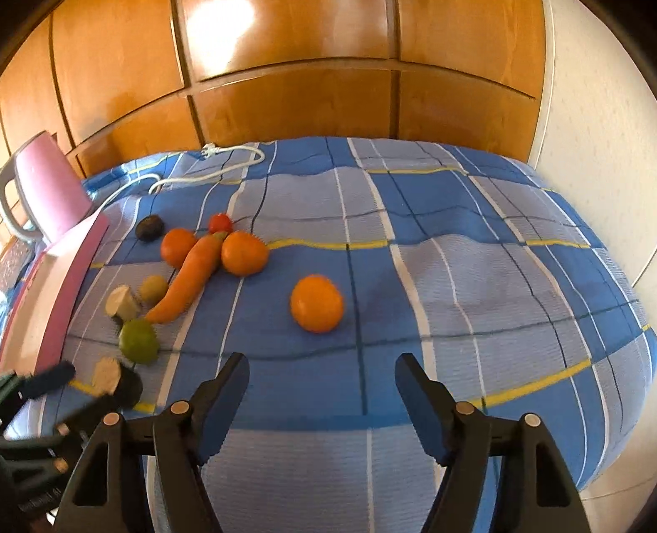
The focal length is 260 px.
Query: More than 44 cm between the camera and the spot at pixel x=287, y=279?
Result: nope
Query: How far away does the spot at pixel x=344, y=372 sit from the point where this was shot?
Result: About 14.0 cm.
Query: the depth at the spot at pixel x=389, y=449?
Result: Estimated at 10.9 cm.
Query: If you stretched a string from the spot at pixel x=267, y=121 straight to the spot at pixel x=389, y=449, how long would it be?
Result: It's about 52.7 cm.
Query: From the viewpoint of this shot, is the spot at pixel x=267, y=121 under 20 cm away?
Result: nope
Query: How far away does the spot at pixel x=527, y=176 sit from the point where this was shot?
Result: The depth is 36.8 cm.
